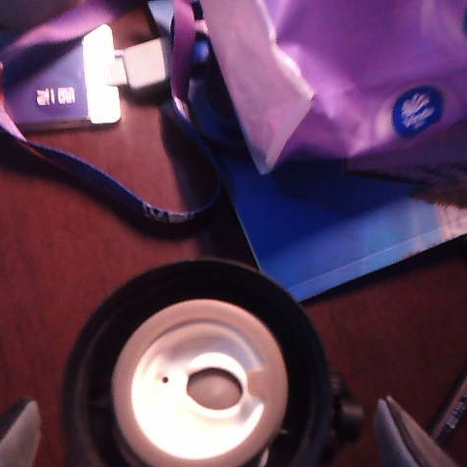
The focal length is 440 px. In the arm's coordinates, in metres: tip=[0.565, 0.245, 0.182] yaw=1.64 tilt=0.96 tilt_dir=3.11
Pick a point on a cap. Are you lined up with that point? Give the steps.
Cap: pixel (200, 380)
Going straight down, the gripper lands at: (206, 405)
Offset right in the image ≈ -0.002 m
Offset up in the image ≈ 0.005 m
Image right, in the arm's axes = (cos(yaw), sin(yaw)) = (cos(1.64), sin(1.64)) = (-0.069, 0.998)
Image up, in the arm's axes = (-sin(yaw), cos(yaw)) = (-0.998, -0.069)
Move = offset right × image right + offset up × image up = -0.002 × (-0.069, 0.998) + 0.005 × (-0.998, -0.069) = (-0.005, -0.002) m
New position = tip + move = (0.565, 0.245) + (-0.005, -0.002) = (0.560, 0.243) m
Distance to move = √((-0.005)² + (-0.002)²) = 0.005 m
Lined up (within 0.02 m)? 0.005 < 0.02, so yes
